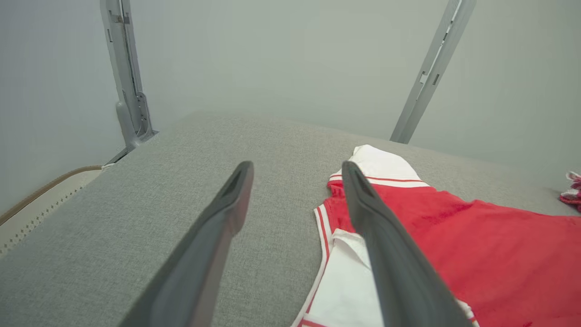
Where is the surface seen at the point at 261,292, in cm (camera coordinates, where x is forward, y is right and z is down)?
(20.1, -2.6, 12.5)

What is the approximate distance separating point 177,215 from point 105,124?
63.6 cm

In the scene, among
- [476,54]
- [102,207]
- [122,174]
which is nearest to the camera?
[102,207]

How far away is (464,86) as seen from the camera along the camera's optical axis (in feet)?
2.309

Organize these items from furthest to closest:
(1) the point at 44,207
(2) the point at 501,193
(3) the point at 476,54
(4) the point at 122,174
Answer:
(3) the point at 476,54 → (1) the point at 44,207 → (2) the point at 501,193 → (4) the point at 122,174

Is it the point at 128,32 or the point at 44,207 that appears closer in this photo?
the point at 44,207

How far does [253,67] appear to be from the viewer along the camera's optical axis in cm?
75.5

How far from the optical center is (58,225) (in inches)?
8.99

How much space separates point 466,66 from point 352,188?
845 millimetres

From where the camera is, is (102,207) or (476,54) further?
(476,54)

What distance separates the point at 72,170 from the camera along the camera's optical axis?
57.0 centimetres

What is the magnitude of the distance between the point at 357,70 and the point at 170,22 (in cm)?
63.0

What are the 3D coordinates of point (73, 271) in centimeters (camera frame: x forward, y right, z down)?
(19.1, -19.8, 10.6)

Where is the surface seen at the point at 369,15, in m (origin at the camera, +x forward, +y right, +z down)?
(0.638, 0.234, -0.413)

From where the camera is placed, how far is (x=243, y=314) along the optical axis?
187 mm

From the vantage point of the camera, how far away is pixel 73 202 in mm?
261

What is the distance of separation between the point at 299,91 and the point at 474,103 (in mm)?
590

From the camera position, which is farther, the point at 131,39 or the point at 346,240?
the point at 131,39

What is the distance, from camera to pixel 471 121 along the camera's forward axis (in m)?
0.755

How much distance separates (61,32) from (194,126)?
413mm

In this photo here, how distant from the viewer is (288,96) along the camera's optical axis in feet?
2.593

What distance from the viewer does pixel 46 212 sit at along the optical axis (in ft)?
1.605

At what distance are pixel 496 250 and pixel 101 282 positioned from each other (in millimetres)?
434
